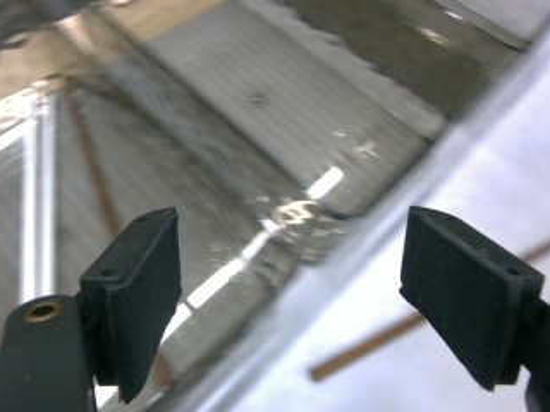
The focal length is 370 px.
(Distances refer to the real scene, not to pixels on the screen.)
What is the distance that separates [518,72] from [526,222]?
0.16 m

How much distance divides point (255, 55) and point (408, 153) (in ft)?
0.51

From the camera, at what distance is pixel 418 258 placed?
0.309 feet

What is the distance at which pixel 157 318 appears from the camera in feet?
0.27

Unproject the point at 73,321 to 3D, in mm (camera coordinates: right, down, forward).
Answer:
(-34, 19, 61)

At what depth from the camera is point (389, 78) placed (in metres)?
0.33

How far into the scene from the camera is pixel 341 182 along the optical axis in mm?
276

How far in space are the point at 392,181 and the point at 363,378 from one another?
140 mm

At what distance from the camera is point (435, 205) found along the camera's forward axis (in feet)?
0.91

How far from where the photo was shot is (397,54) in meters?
0.35

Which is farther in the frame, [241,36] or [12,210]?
[241,36]

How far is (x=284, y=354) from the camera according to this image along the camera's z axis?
21.8 centimetres

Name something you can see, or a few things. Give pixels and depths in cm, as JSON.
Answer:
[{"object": "brown chopstick", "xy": [95, 169], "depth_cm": 25.8}]

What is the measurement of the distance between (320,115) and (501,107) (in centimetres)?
16.5

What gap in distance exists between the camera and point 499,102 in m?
0.34

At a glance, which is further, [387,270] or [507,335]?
[387,270]

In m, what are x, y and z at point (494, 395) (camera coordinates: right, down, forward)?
(0.128, 0.111, 0.221)

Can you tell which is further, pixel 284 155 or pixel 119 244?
pixel 284 155
